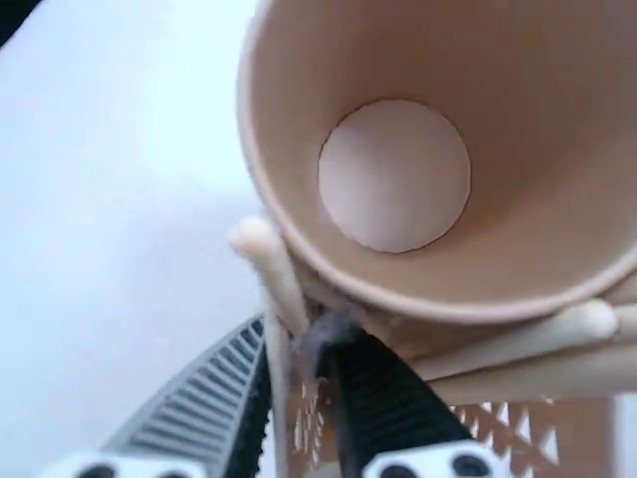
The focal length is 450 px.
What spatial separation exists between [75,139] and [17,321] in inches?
5.11

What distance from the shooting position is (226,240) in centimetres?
29.3

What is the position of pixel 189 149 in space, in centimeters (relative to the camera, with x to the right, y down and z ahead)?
(-7.9, -5.6, 29.6)

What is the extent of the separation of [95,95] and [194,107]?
70 millimetres

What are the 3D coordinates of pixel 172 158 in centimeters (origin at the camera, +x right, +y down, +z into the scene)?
(-9.1, -5.0, 29.8)

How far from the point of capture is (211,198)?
0.967 ft

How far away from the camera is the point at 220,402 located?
116 mm

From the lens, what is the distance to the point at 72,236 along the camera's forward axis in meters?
0.305

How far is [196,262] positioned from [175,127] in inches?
3.52

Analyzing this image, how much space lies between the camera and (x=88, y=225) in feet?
0.995

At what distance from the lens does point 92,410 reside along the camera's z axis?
11.82 inches

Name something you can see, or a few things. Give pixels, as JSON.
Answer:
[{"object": "basket wall", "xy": [498, 429]}, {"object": "paper cup", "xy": [398, 178]}]

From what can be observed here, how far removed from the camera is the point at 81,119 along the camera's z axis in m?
0.305

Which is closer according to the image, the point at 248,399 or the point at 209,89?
the point at 248,399

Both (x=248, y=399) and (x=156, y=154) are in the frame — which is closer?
(x=248, y=399)

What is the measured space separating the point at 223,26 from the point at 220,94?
4.4cm

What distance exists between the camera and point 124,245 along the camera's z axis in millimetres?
301
